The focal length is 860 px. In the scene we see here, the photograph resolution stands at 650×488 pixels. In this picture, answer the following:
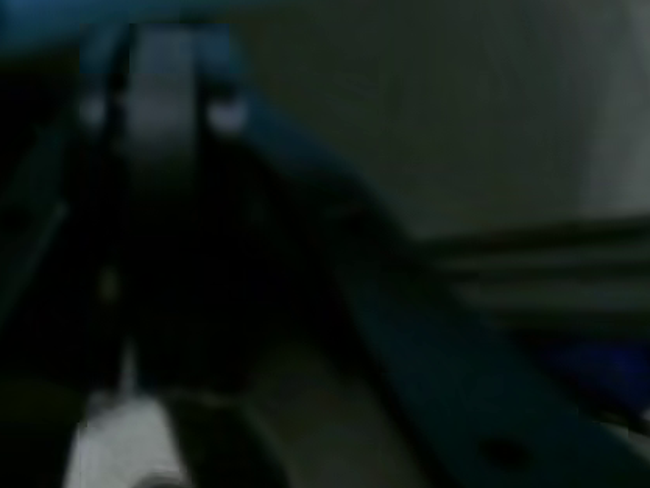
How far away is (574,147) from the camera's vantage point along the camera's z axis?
1210mm

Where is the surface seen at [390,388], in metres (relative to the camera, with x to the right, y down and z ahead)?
(0.004, 0.010, 0.065)

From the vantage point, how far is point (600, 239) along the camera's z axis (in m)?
0.62

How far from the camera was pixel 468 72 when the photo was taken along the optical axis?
1131 mm

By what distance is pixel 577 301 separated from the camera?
2.081ft

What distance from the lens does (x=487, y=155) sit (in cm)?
114.0

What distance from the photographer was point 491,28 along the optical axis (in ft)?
3.78

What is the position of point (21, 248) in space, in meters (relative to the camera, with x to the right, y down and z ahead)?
(-0.028, 0.001, 0.077)

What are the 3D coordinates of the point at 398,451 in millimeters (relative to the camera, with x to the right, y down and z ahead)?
(5, 14, 65)

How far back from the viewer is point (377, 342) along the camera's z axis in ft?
0.23

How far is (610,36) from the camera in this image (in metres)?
1.25

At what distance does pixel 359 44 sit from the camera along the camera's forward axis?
105.2 cm

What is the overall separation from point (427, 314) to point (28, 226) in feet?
0.12

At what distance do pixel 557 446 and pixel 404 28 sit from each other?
3.502ft
